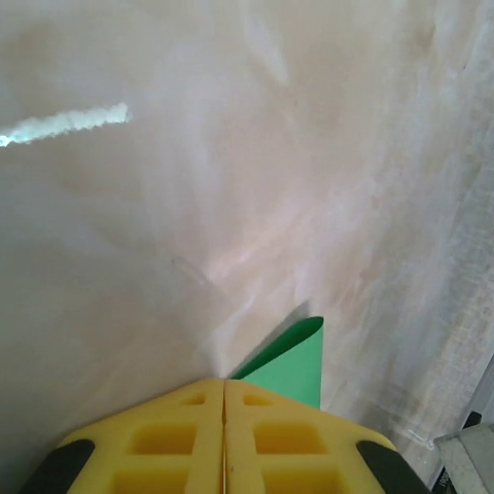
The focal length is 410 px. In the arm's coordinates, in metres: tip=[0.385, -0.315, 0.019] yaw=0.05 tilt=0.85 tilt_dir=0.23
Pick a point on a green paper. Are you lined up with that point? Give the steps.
Green paper: pixel (285, 367)
Where the gripper would land if lowered straight down: (218, 394)
Offset right in the picture ≈ 0.026 m
Offset up in the picture ≈ -0.004 m
Picture right, in the arm's axes = (cos(yaw), sin(yaw)) = (cos(0.05), sin(0.05)) = (0.999, 0.050)
Picture up, in the arm's axes = (-sin(yaw), cos(yaw)) = (-0.050, 0.999)
Move = offset right × picture right + offset up × picture up = 0.026 × (0.999, 0.050) + (-0.004) × (-0.050, 0.999) = (0.026, -0.003) m
New position = tip + move = (0.385, -0.315) + (0.026, -0.003) = (0.411, -0.318) m
Distance to move = √(0.026² + (-0.003)²) = 0.026 m
Lined up (within 0.02 m)? 0.026 ≥ 0.02, so no
